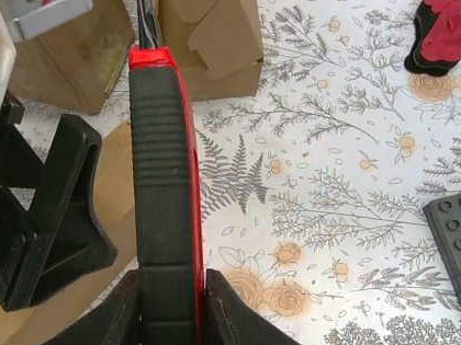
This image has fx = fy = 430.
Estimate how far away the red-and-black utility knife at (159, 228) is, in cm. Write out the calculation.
Physical size ≈ 1.9 cm
Edges: (136, 230), (200, 227)
Apparent size = √((200 - 136)² + (230 - 227)²) = 64 px
Distance from the camera = focal length × physical size / apparent size = 430 × 1.9 / 64 = 12.8 cm
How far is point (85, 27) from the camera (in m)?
0.362
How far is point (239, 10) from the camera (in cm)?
31.1
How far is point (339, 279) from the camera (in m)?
0.357
